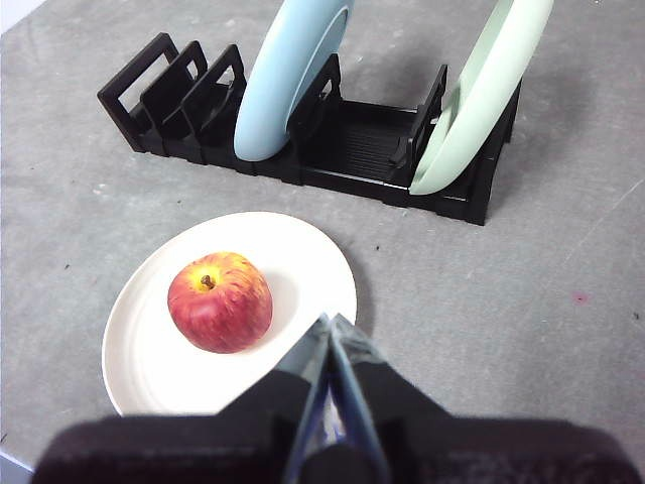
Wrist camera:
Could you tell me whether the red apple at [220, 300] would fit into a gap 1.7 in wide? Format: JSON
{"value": false}

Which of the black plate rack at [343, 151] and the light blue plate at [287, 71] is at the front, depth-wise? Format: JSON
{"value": "light blue plate"}

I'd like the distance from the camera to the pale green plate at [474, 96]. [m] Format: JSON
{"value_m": 0.273}

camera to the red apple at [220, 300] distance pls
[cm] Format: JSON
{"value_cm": 30.9}

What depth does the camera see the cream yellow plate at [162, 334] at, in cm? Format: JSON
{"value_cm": 37.6}

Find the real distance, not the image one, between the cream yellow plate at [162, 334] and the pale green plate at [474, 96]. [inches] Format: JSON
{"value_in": 11.7}

